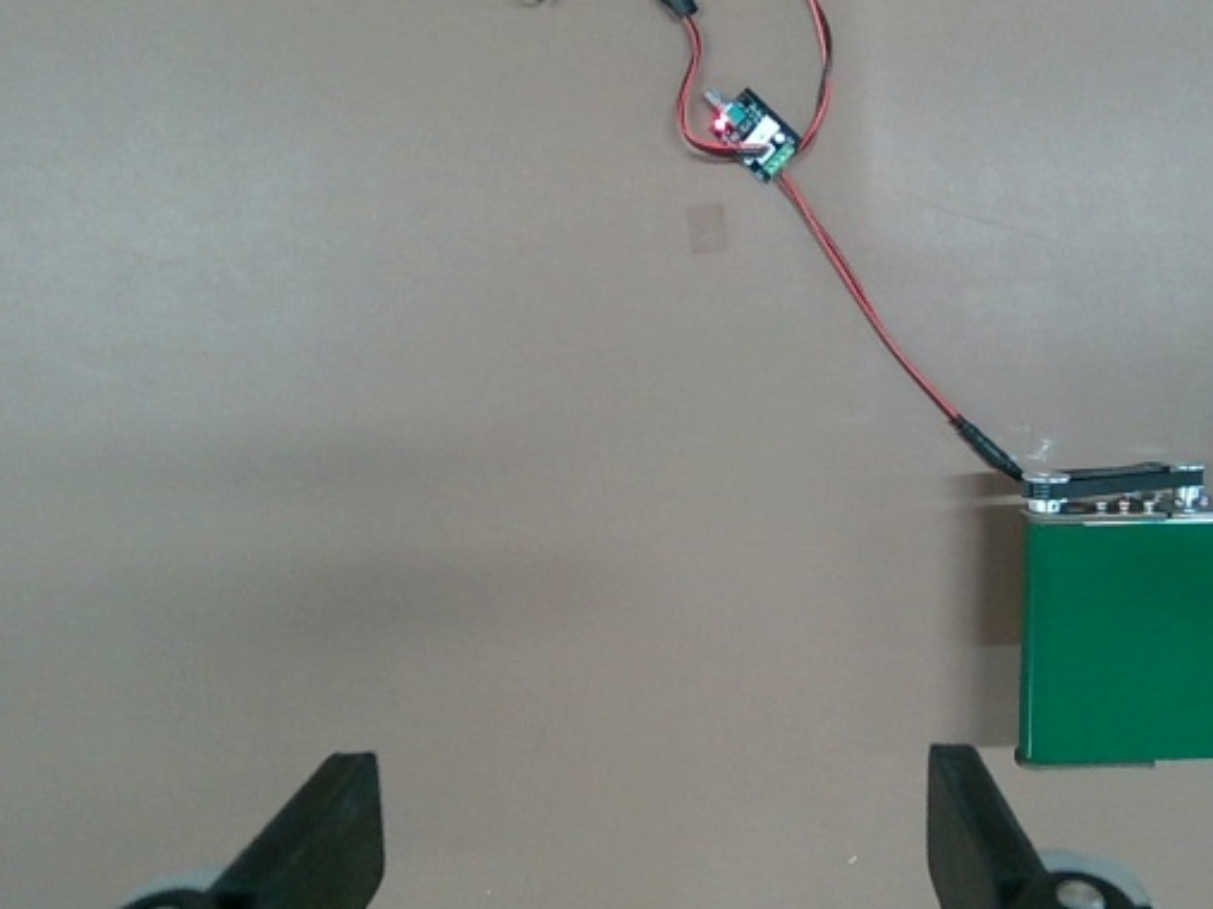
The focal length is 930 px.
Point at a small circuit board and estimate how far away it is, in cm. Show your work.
Position in the image: (745, 123)
Opposite edges: (714, 93), (785, 164)
Span in the image = √((785 − 714)² + (164 − 93)²) = 100 px
Actual span ≈ 6.3 cm
Distance = focal length × actual span ÷ span in the image = 930 × 6.3 ÷ 100 = 58.6 cm
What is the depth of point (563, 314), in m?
0.588
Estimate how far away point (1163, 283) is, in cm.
59.4
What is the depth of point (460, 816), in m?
0.628
